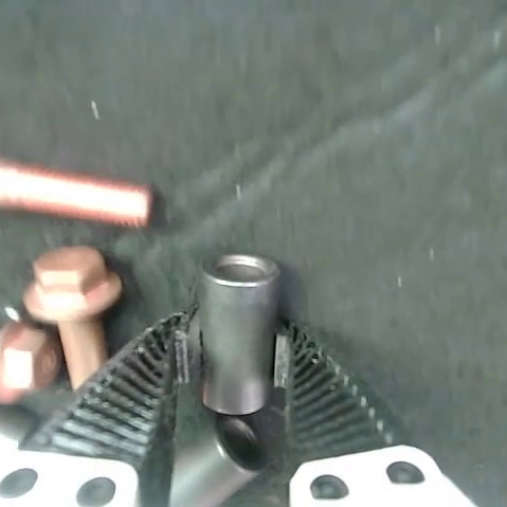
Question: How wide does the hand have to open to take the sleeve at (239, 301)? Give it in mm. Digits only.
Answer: 19

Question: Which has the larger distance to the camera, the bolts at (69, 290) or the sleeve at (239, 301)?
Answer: bolts

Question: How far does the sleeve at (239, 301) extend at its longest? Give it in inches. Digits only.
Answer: 1.7

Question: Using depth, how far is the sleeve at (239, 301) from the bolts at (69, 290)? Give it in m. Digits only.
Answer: 0.053

